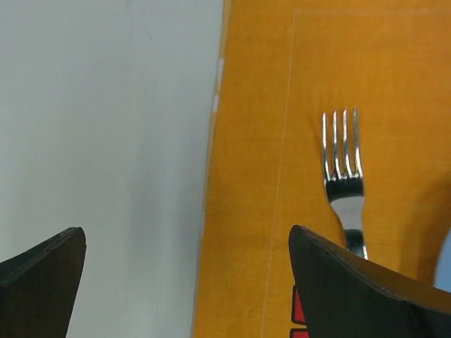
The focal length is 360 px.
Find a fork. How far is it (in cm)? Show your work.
Location: (343, 185)
Endpoints: (325, 186), (363, 183)
Apparent size = sqrt((363 - 325)^2 + (186 - 183)^2) = 38 px
Real size ≈ 2.4 cm
Depth = focal length * real size / apparent size = 360 * 2.4 / 38 = 22.7 cm
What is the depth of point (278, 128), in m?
0.25
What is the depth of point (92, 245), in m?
0.27
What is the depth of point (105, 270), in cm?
26.8
